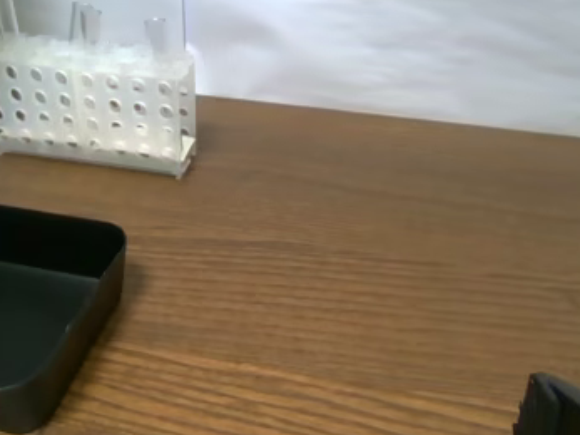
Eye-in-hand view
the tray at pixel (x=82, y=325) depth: 27cm.
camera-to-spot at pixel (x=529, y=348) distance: 33cm.
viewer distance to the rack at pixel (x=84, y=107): 43cm.
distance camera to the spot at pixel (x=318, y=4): 56cm.
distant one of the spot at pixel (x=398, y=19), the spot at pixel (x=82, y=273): The spot at pixel (x=398, y=19).
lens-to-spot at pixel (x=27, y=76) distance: 42cm.
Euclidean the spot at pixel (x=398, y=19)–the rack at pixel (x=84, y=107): 32cm.
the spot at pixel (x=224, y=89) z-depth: 62cm.
